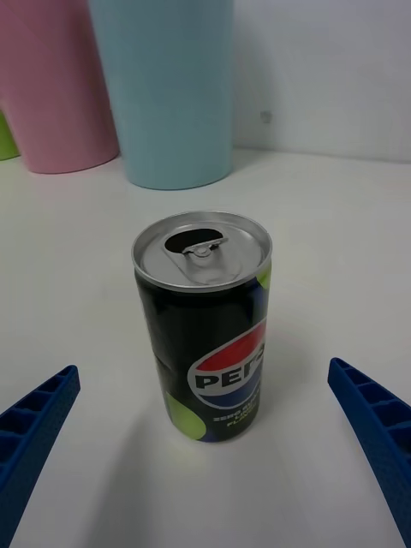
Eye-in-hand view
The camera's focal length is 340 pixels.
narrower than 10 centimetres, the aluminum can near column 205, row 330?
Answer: yes
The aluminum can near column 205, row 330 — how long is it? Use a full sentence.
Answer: From one end to the other, the aluminum can near column 205, row 330 is roughly 11.1 centimetres.
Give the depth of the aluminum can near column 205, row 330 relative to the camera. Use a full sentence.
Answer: From where the picture was taken, the aluminum can near column 205, row 330 is about 11.7 centimetres away.
